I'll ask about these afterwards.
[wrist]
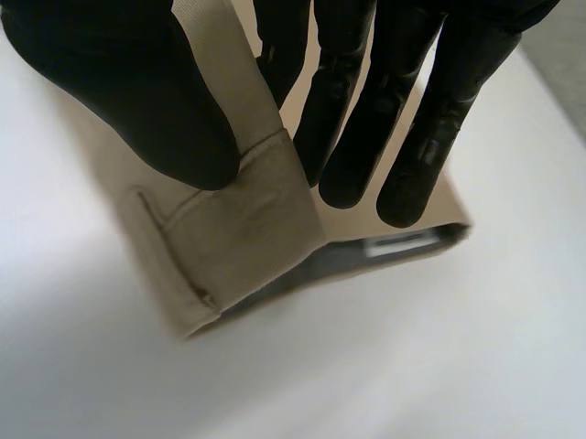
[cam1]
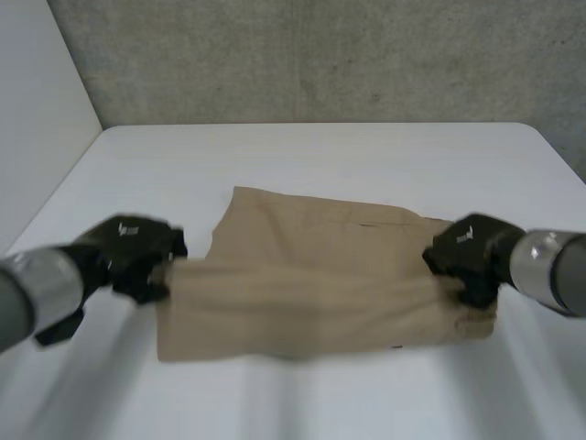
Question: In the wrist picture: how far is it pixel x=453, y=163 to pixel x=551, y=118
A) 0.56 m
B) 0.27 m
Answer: B

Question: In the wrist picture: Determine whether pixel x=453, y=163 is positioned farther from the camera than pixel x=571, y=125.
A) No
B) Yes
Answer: A

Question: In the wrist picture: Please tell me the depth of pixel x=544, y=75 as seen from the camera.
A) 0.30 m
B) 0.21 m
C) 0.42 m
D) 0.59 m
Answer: D

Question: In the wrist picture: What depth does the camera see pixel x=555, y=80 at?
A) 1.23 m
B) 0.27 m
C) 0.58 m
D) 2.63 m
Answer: C

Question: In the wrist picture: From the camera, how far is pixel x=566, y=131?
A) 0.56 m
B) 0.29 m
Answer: A

